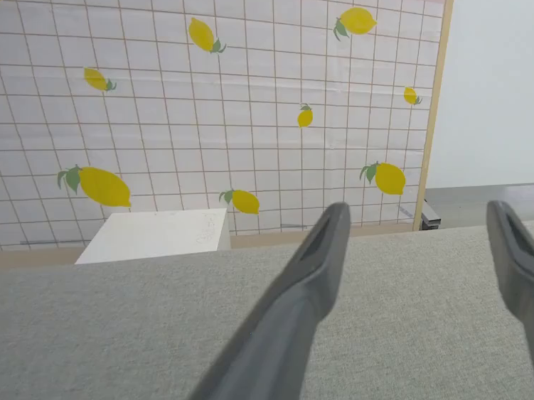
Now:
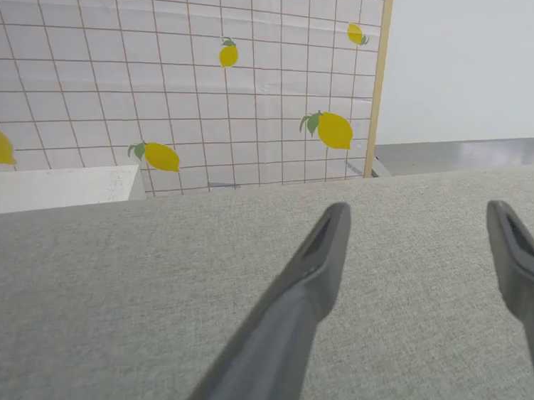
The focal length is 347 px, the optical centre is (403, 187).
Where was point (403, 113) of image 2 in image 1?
[451, 159]
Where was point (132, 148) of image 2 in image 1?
[223, 195]
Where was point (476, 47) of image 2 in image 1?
[520, 98]
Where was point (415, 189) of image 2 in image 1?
[465, 243]
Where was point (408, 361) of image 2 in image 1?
[463, 383]
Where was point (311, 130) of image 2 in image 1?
[370, 178]
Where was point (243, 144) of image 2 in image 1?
[312, 191]
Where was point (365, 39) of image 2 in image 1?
[419, 99]
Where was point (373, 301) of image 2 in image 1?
[436, 336]
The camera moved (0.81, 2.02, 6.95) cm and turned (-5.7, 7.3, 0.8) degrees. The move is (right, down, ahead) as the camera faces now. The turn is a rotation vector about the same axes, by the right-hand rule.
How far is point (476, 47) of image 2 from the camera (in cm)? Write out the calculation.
Match in image 1: (520, 98)
Lens distortion: small
With the camera's turn undone = (520, 98) rotated by (5.7, -7.3, -0.8) degrees = (474, 63)
Parallax in y = 63 - 47 = 16 px
Pixels from centre = 63 - 187 = -124 px
Depth = (focal length * move down - pixels from centre * move ahead) / parallax = (347 * 2.02 - (-124) * 6.95) / 16 = (700.94 - (-861.8)) / 16 = 1562.74 / 16 = 97.7 cm
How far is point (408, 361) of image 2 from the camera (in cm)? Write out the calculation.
Match in image 1: (463, 383)
Lens distortion: small
With the camera's turn undone = (463, 383) rotated by (5.7, -7.3, -0.8) degrees = (419, 337)
Parallax in y = 337 - 361 = -24 px
Pixels from centre = 337 - 187 = 150 px
Depth = (focal length * move down - pixels from centre * move ahead) / parallax = (347 * 2.02 - 150 * 6.95) / (-24) = (700.94 - 1042.5) / (-24) = -341.56 / (-24) = 14.2 cm
